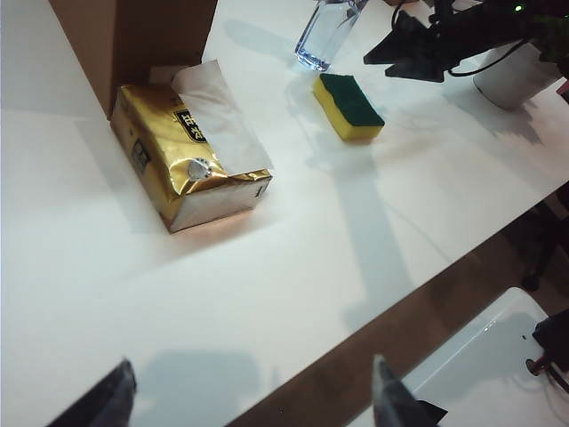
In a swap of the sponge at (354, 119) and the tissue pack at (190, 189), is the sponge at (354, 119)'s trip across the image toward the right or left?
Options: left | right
left
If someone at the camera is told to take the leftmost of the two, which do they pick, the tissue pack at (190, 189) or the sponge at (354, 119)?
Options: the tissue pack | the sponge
the tissue pack
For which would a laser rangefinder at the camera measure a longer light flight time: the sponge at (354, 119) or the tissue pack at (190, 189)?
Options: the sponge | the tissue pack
the sponge
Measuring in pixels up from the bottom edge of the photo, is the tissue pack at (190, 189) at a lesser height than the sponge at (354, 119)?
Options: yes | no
yes
